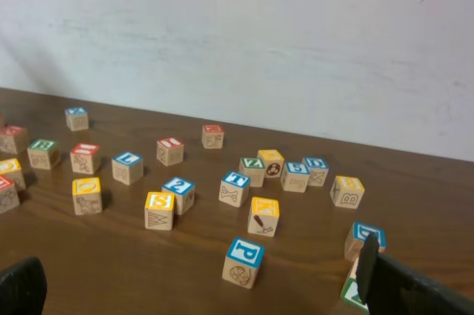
[request] The yellow-topped cube at <86, 186> — depth?
[reply] 0.354 m
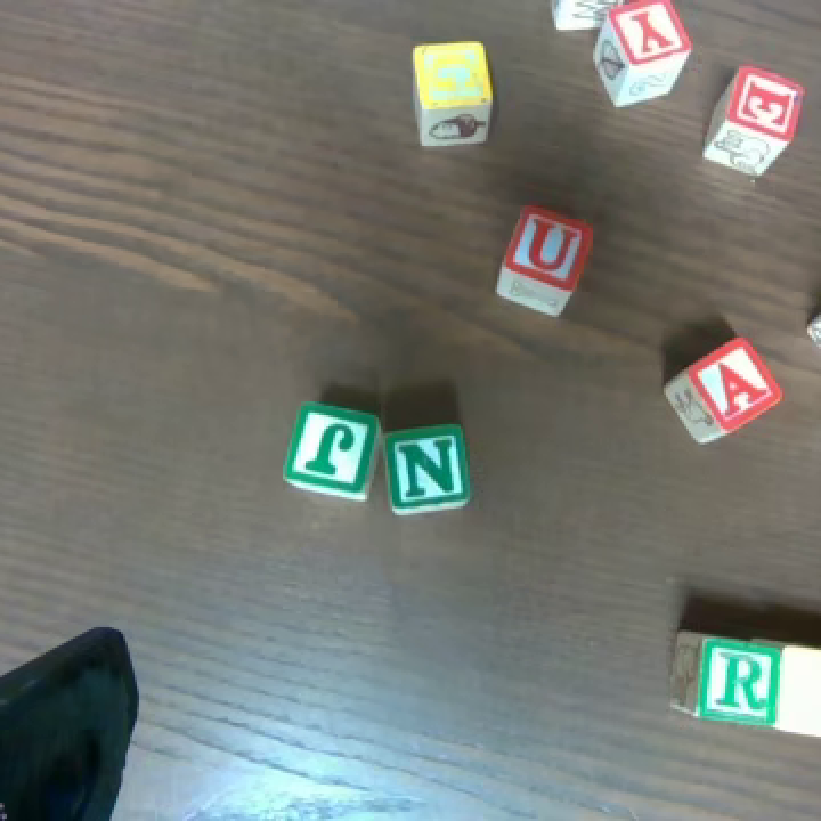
[request] The green-faced cube at <334, 436> — depth?
[reply] 0.273 m
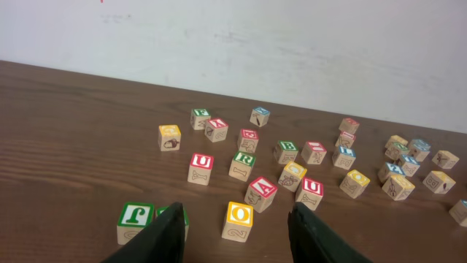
[request] The green-faced cube at <286, 150> — depth?
[reply] 0.405 m
